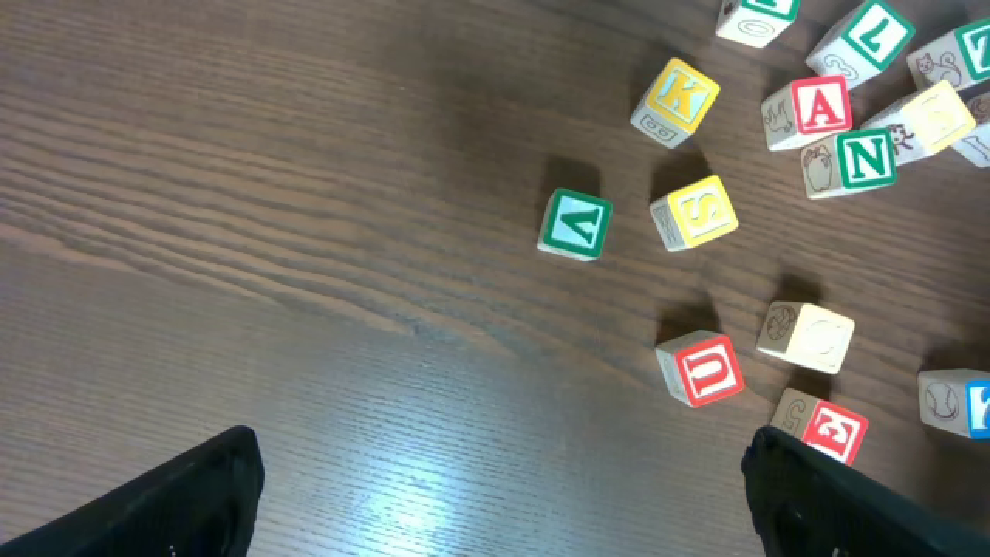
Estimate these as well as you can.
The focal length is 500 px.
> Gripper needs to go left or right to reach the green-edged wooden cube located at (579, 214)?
right
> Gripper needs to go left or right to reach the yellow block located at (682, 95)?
right
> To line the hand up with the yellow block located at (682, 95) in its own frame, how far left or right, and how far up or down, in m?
right: 0.096 m, then up: 0.044 m
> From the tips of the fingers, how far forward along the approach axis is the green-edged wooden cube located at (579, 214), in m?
about 0.175 m
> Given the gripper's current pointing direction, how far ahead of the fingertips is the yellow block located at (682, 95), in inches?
about 8.1 in
